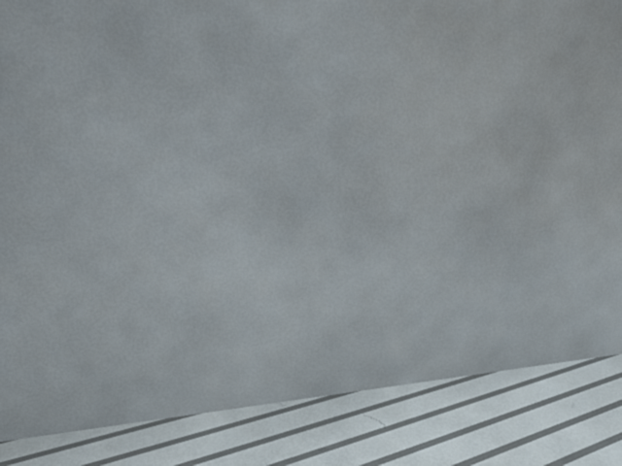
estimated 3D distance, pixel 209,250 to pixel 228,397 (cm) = 6.0
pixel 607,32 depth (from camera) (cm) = 17.0
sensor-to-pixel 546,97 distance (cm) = 17.3
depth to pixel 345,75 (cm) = 15.4
